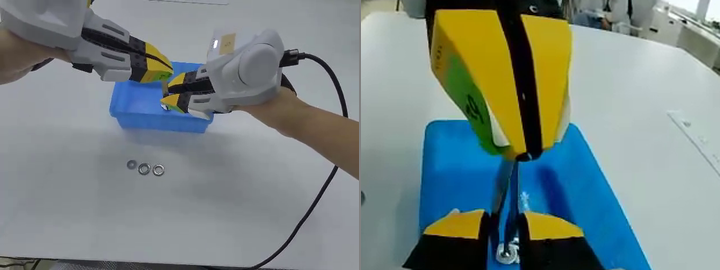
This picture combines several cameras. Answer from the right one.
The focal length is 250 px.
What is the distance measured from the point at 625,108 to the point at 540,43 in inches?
12.03

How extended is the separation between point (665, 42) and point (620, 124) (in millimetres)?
2927

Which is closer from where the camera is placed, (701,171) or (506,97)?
(506,97)

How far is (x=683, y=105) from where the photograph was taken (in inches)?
17.14

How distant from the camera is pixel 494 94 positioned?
75mm

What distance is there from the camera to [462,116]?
10.22 inches

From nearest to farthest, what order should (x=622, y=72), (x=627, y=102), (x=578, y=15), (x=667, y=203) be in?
(x=667, y=203)
(x=627, y=102)
(x=622, y=72)
(x=578, y=15)

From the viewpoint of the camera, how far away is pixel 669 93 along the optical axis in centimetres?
45.9

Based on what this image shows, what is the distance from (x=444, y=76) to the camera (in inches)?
3.31

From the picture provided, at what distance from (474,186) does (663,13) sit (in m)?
3.359

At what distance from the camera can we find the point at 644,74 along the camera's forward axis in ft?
1.665

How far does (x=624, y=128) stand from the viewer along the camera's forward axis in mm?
319

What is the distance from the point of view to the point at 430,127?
0.534 ft

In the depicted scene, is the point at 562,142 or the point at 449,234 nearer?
the point at 449,234

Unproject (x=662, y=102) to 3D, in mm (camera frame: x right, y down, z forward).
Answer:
(231, -54, 419)

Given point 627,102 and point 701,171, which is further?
point 627,102

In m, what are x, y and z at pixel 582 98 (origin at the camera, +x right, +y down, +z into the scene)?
(0.062, -0.053, 0.356)

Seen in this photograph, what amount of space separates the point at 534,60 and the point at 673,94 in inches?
18.85

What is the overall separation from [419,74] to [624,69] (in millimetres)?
404

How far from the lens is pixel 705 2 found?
13.610 ft

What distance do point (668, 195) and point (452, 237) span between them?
0.782 feet

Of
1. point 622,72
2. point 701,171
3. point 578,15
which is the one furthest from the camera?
point 578,15

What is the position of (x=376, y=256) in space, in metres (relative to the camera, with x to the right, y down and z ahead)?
(-0.107, 0.089, 0.126)
